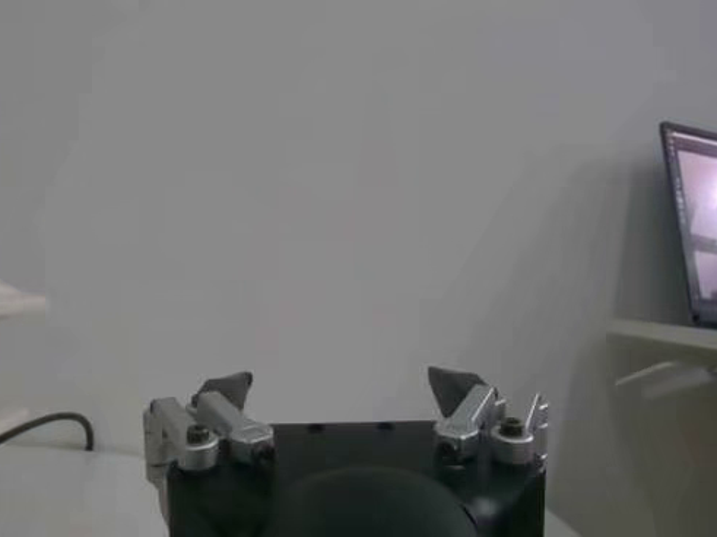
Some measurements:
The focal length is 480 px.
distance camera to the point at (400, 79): 22.7 inches
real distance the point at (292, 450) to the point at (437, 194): 18.4 inches
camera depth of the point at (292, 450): 6.0 inches
